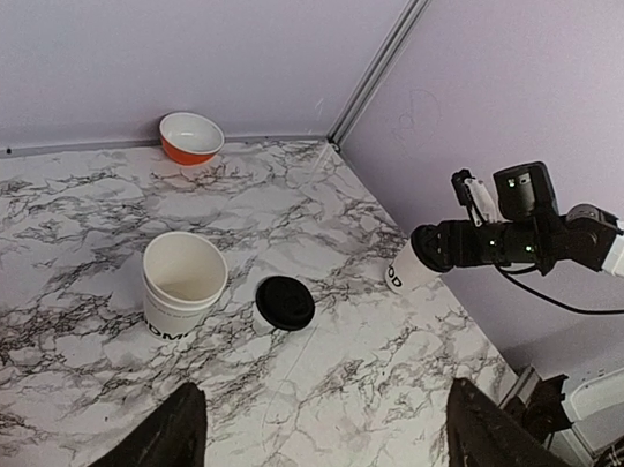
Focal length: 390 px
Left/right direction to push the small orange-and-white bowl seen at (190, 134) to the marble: left.
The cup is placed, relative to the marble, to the right in this shot.
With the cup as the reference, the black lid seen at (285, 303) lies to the right in the picture.
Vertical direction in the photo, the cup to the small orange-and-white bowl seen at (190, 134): up.
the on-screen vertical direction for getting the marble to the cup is up
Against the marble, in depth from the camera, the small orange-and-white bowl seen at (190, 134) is farther.
